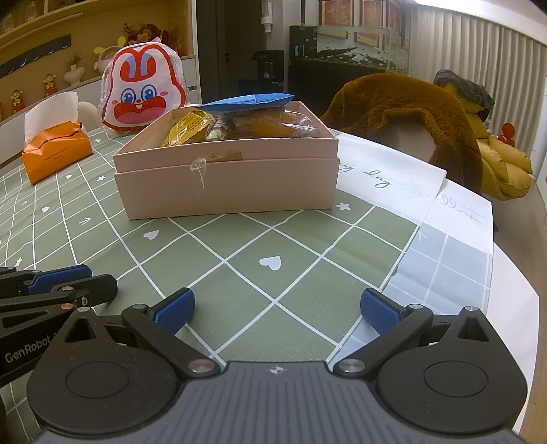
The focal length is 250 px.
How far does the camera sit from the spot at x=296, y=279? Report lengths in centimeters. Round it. It's about 17cm away.
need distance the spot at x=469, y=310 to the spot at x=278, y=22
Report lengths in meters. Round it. 2.60m or so.
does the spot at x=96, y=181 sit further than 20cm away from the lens Yes
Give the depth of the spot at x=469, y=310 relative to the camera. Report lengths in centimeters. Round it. Roughly 7cm.
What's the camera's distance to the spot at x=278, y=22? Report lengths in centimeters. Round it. That's 179cm.
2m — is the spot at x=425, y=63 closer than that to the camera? No
